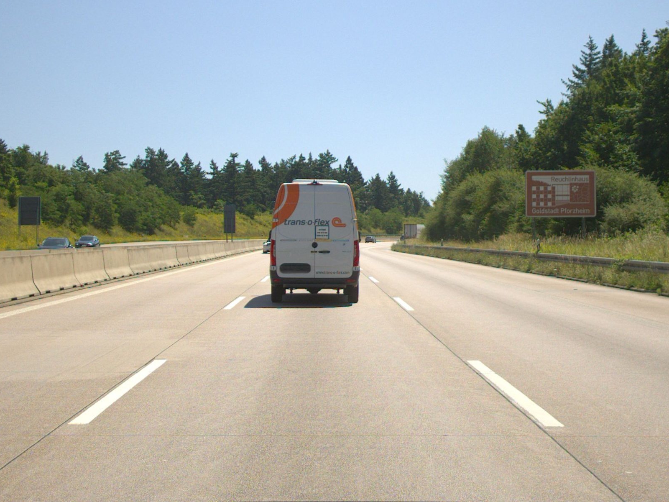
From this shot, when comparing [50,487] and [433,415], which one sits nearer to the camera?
[50,487]

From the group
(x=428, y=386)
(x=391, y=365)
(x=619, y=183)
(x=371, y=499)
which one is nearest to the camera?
(x=371, y=499)

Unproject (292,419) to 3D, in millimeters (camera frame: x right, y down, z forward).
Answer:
(-338, 1347, 11547)

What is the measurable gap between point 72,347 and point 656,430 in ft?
31.2

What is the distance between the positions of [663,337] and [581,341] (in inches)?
57.3

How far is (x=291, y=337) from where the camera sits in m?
20.5

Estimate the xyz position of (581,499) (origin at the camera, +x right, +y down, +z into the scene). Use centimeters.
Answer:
(140, 140, 812)

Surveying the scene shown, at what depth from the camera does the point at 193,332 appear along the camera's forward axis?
21.6 m

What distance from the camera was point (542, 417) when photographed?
11725mm

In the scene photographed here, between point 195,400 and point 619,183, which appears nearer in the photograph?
point 195,400

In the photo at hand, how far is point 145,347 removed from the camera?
60.9ft

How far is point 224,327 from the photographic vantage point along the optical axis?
74.1ft

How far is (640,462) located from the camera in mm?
9397

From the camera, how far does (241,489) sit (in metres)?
8.31

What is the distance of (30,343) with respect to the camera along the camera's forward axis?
19049mm

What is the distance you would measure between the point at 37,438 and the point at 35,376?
4.58 m

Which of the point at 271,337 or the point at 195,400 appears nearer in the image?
the point at 195,400

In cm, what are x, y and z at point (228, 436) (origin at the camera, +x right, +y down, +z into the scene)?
(-77, 135, 1049)

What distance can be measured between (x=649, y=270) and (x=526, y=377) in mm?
28016

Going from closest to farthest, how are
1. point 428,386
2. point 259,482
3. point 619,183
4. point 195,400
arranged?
point 259,482 → point 195,400 → point 428,386 → point 619,183

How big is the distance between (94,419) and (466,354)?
731 centimetres

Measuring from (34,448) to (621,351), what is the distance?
33.5ft

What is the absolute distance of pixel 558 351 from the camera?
60.3 feet
